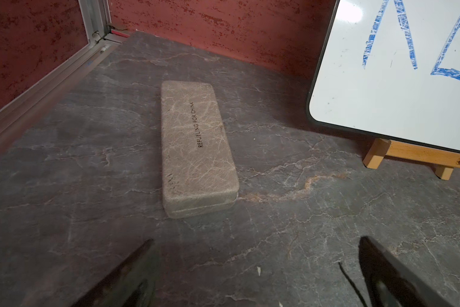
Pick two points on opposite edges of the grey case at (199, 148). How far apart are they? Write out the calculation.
Physical size ≈ 6.4 cm
Endpoints: (162, 149), (230, 148)
Size in pixels = √((230 − 162)² + (149 − 148)²) = 68 px
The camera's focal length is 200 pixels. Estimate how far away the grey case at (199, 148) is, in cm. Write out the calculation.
Depth = focal length × physical size ÷ size in pixels = 200 × 6.4 ÷ 68 = 18.8 cm
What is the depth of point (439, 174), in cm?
35.0
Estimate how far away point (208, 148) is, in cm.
20.3
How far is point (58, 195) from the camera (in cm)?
16.8
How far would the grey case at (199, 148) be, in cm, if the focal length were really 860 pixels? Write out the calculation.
Depth = focal length × physical size ÷ size in pixels = 860 × 6.4 ÷ 68 = 80.9 cm
